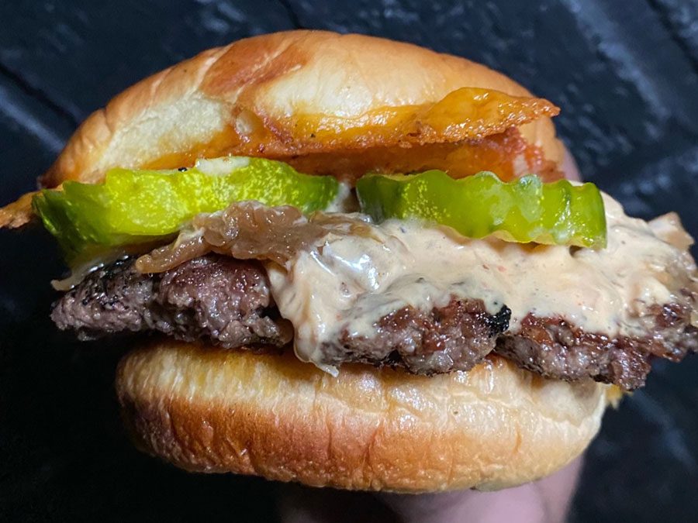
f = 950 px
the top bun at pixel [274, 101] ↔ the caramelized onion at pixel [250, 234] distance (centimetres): 3
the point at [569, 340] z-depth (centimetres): 18
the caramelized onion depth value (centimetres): 18
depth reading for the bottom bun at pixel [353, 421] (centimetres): 18
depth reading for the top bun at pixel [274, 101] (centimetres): 18
